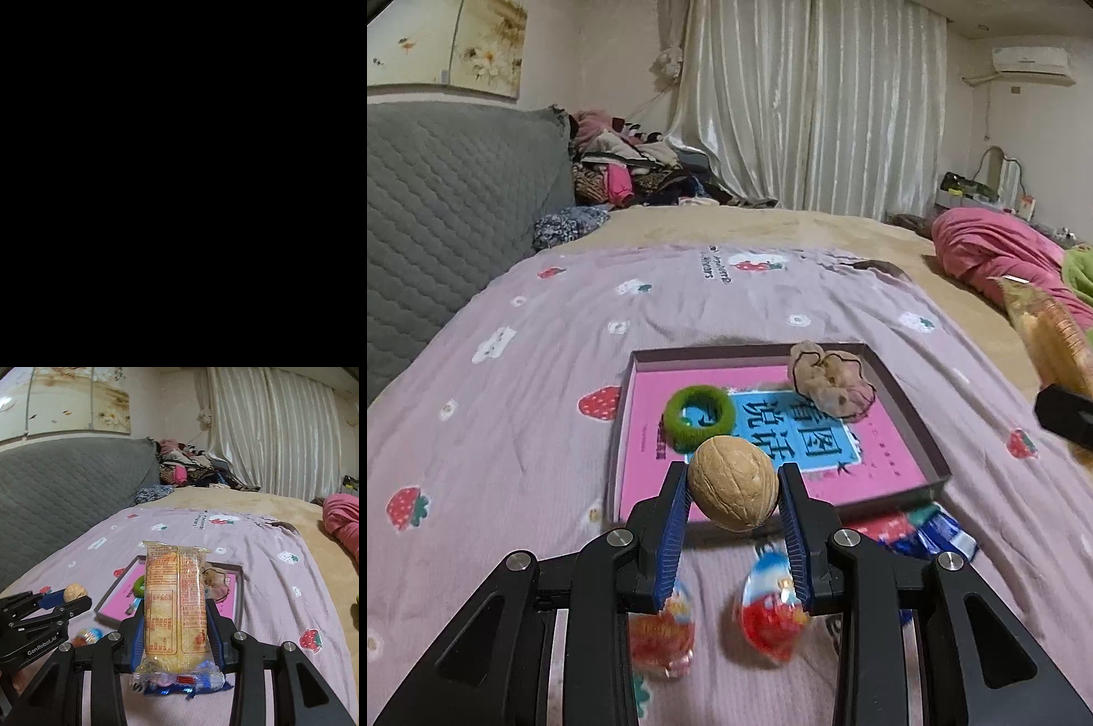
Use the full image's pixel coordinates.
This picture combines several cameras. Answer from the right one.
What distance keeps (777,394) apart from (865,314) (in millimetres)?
268

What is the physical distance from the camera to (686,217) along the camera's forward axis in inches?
48.94

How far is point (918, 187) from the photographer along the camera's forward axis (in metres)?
2.446

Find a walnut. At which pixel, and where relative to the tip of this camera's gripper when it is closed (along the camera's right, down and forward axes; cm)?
(733, 490), offset (-0.1, -0.4, -2.9)

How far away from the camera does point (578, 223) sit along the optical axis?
3.400 ft

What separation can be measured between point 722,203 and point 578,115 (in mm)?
1054

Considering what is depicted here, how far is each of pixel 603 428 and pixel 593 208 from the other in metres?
1.220

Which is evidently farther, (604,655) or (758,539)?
(758,539)

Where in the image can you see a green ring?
[700, 418]

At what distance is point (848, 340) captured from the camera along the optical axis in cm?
47.7

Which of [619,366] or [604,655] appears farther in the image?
[619,366]

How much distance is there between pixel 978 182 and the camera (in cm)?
234.0

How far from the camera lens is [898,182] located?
7.914 feet

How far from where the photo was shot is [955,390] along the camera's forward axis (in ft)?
1.317

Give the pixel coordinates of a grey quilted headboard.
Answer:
[397,224]

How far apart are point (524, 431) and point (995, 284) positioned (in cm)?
100.7

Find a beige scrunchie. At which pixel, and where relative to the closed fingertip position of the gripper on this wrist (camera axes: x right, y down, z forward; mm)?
[832, 380], offset (112, -23, 244)

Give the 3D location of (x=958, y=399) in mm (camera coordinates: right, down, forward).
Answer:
(305, 45, 385)

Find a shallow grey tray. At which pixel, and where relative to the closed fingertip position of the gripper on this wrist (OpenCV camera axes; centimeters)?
(913, 419), offset (19.6, 1.7, 20.6)

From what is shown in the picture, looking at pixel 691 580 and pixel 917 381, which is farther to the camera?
pixel 917 381

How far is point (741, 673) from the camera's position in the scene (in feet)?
0.506

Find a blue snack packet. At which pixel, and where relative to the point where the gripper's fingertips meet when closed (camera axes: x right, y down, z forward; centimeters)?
(938,537), offset (16.6, 9.6, 8.6)

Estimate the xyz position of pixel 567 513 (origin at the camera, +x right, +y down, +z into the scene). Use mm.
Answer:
(-139, 125, 249)
